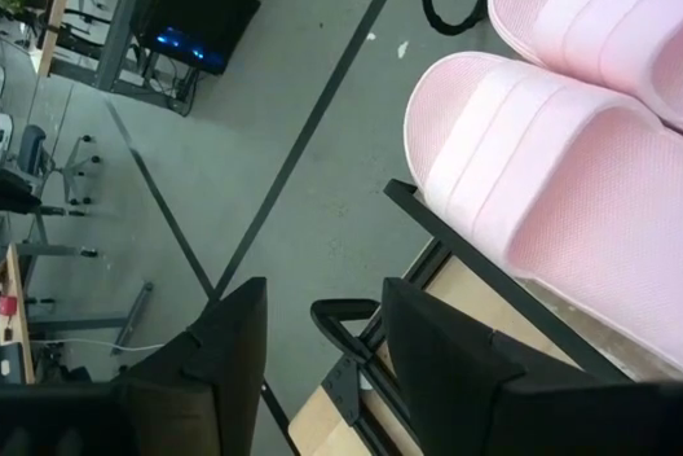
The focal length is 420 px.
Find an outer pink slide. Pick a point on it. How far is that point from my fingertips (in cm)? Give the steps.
Where the fingertips would meet: pixel (328, 300), depth ≈ 11.0 cm
Outer pink slide: pixel (558, 175), depth ≈ 18.6 cm
Ahead = object depth - fingertip depth = 18.6 - 11.0 = 7.6 cm
Right of the fingertips ≈ 11.1 cm
Down from the fingertips ≈ -4.2 cm
Total distance = sqrt(ahead^2 + right^2 + down^2) = sqrt(7.6^2 + 11.1^2 + (-4.2)^2) = 14.1 cm
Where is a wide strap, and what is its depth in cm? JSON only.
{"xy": [494, 165], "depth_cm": 20.7}
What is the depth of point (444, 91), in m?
0.254
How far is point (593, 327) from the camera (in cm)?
20.6
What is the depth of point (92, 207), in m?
3.578
